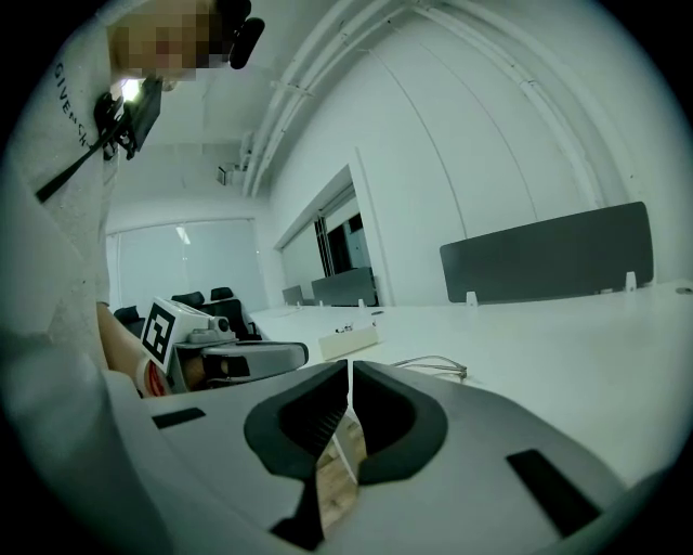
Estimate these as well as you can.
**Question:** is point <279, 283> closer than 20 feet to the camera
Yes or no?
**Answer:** yes

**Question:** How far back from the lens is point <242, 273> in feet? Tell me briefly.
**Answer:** Approximately 8 feet.

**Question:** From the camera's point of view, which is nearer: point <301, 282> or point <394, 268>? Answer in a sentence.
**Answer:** That's point <394, 268>.

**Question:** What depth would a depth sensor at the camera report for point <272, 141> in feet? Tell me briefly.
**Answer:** Approximately 5 feet.

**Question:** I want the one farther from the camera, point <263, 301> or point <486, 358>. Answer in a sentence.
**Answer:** That would be point <263, 301>.

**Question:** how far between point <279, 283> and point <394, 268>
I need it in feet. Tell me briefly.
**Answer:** About 8 feet apart.

